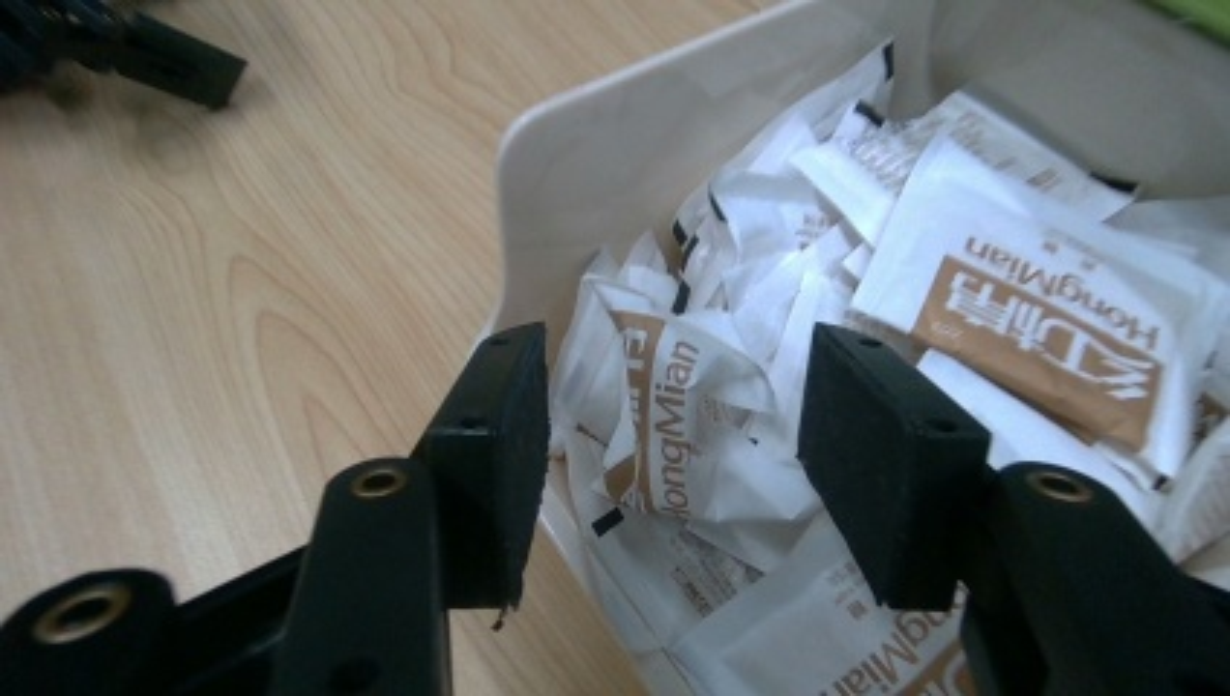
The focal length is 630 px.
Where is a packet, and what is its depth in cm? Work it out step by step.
Location: (1077, 314)
Opposite edges: (886, 227), (1199, 385)
Size in pixels = sqrt((1199 - 886)**2 + (385 - 227)**2) = 351 px
Real size ~ 6.5 cm
Distance from the camera = focal length * real size / size in pixels = 630 * 6.5 / 351 = 11.7 cm
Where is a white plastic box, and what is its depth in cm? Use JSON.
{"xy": [1092, 68], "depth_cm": 13.9}
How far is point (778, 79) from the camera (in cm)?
14.0
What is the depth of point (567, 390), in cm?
14.0
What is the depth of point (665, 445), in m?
0.110
